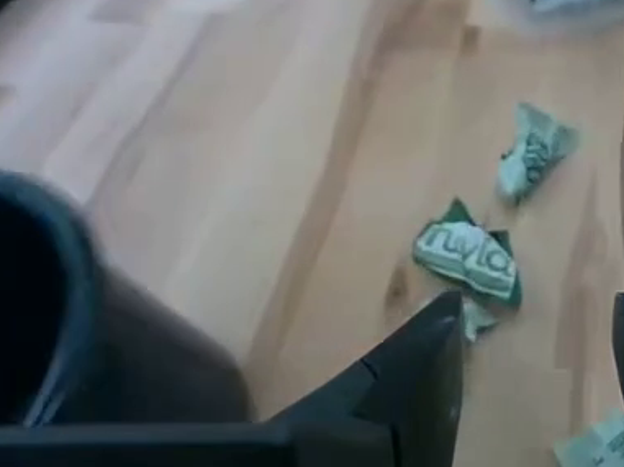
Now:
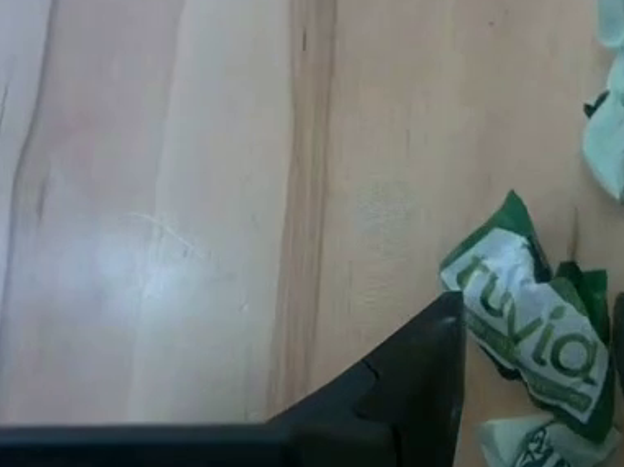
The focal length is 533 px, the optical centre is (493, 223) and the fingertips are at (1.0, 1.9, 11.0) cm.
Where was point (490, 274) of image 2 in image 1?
[448, 231]
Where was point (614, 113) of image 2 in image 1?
[516, 159]
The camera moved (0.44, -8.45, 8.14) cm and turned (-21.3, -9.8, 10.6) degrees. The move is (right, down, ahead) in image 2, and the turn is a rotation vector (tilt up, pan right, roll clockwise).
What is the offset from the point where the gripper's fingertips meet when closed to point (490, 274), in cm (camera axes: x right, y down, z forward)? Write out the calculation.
In image 1: (448, 231)
Lens distortion: small
Corrected for the turn = (448, 231) rotated by (21.3, 9.8, -10.6) degrees = (523, 25)
Shift in y = 25 - 274 = -249 px
Pixels from centre = 25 - 223 = -198 px
Depth = (focal length · move down - pixels from centre · move ahead) / shift = (533 · (-8.45) - (-198) · 8.14) / (-249) = (-4503.85 - (-1611.72)) / (-249) = -2892.13 / (-249) = 11.6 cm
Right of the camera = (x - centre x) · depth / focal length = (490 - 493) · 11.6 / 533 = -0.1 cm
Down from the camera = (y - centre y) · depth / focal length = (274 - 223) · 11.6 / 533 = 1.1 cm
Offset = (right, down, depth) - fingertips = (-0.1, 1.1, 11.6) - (1.0, 1.9, 11.0) = (-1.1, -0.8, 0.6) cm
Is that point where the fingertips would close? maybe
